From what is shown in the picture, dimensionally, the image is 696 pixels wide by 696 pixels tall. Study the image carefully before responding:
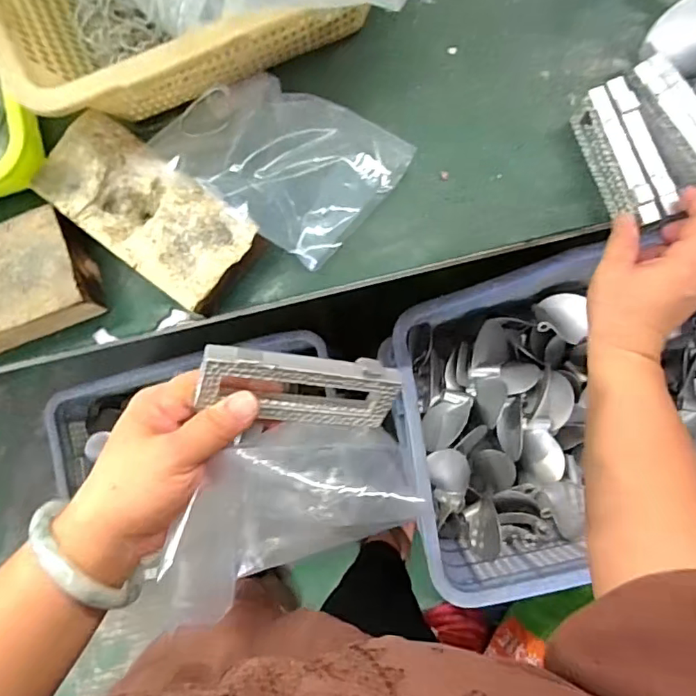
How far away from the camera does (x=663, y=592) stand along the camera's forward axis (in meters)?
0.284

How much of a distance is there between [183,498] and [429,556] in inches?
16.05

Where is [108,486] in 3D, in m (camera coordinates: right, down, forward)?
(-0.120, 0.069, 0.263)

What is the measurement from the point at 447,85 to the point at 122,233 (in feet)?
0.988

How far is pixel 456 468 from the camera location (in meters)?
0.689

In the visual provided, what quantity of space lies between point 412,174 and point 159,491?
12.61 inches

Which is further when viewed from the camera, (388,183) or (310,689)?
(388,183)

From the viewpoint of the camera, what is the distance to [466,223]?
44.5 centimetres

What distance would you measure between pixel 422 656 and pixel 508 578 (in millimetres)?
437

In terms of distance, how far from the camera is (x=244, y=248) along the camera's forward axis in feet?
1.385

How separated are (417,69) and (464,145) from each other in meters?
0.082

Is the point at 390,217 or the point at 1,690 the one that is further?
the point at 390,217

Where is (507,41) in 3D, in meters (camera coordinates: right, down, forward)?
(0.136, -0.262, 0.450)

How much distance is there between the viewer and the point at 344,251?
1.455 ft

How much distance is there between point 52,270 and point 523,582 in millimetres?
569

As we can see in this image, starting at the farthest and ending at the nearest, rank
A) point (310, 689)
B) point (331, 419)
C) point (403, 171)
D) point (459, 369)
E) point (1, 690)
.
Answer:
point (459, 369) → point (403, 171) → point (331, 419) → point (1, 690) → point (310, 689)

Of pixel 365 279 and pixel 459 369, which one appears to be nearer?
pixel 365 279

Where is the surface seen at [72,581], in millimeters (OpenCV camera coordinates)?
(-129, 110, 247)

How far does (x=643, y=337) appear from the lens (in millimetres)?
355

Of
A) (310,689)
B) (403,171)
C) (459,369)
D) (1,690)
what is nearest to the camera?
(310,689)

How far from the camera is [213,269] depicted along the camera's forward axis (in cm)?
41.7

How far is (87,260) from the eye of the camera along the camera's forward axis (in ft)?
1.484

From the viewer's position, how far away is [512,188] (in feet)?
1.453
